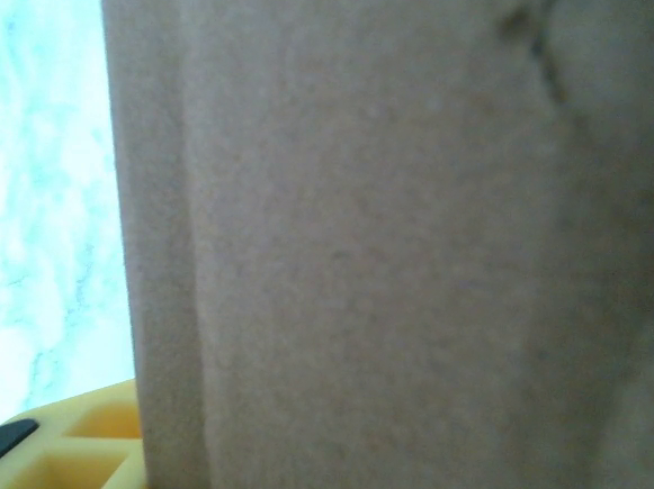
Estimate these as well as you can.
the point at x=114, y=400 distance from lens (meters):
0.071
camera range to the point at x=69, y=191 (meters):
0.285
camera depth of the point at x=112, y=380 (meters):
0.314
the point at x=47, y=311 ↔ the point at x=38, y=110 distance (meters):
0.143
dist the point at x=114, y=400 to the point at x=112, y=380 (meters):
0.282
